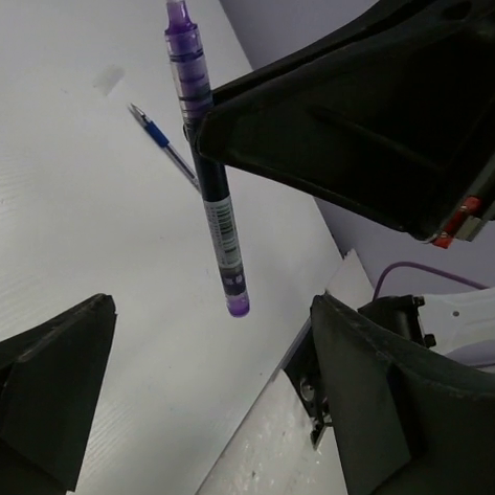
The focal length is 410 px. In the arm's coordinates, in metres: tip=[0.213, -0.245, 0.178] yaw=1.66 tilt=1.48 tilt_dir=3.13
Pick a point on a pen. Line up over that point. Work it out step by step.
Pen: pixel (181, 36)
Where the gripper would land: (7, 382)
Error right in the picture ≈ -0.062 m (measured in the arm's xy plane; from this camera angle, the point appears right of the landing spot)
Error up in the picture ≈ 0.035 m
Picture right, in the arm's axes = (cos(yaw), sin(yaw)) = (cos(1.66), sin(1.66)) = (-0.089, 0.996)
Picture up, in the arm's axes = (-sin(yaw), cos(yaw)) = (-0.996, -0.089)
Move = error right × picture right + error up × picture up = -0.062 × (-0.089, 0.996) + 0.035 × (-0.996, -0.089) = (-0.029, -0.065) m
New position = tip + move = (0.213, -0.245) + (-0.029, -0.065) = (0.184, -0.310) m
Length of the move = √((-0.029)² + (-0.065)²) = 0.071 m
Lined up before the move (within 0.02 m)? 0.071 ≥ 0.02, so no
